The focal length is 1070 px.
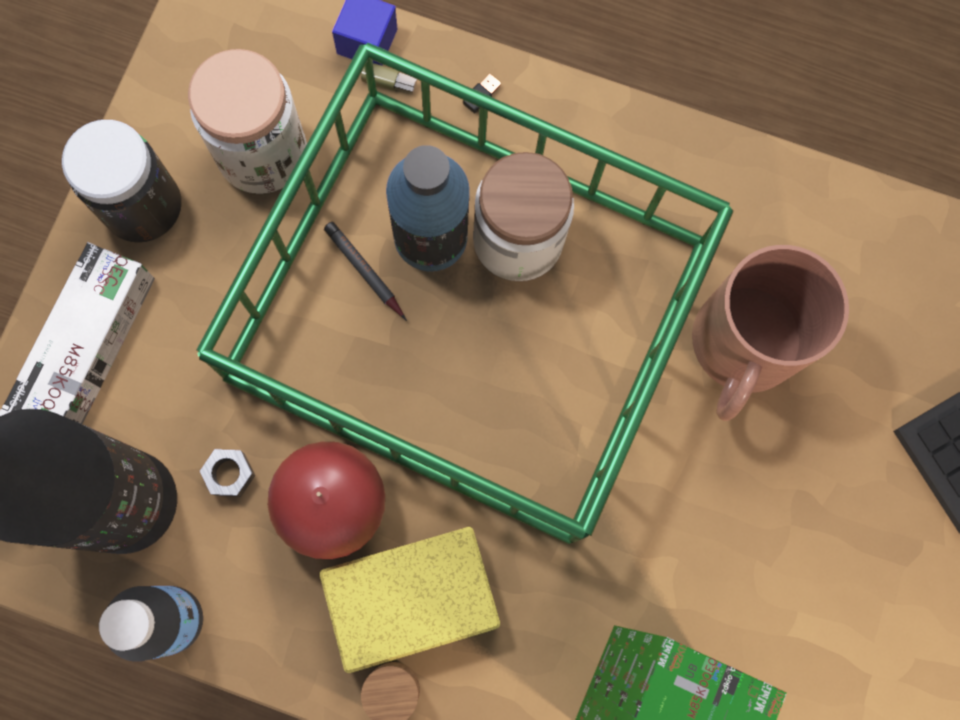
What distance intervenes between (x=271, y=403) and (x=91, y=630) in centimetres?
20.4

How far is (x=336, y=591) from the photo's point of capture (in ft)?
2.436

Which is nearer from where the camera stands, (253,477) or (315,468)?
(315,468)

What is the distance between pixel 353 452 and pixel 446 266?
0.558 ft

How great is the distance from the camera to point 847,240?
0.841 m

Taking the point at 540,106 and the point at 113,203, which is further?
the point at 540,106

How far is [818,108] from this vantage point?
180.3 centimetres

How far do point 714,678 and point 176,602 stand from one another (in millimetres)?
352

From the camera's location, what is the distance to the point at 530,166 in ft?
2.440

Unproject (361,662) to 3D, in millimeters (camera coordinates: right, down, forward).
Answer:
(-81, 206, 733)

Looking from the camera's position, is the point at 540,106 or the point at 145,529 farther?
the point at 540,106

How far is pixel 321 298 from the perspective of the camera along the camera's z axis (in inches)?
32.31

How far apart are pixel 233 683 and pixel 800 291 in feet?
1.626

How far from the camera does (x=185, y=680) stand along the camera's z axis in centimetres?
158.7

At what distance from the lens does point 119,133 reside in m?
0.742

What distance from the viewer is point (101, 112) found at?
5.806 ft

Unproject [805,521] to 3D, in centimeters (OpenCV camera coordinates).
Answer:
(24.1, 11.9, 79.4)
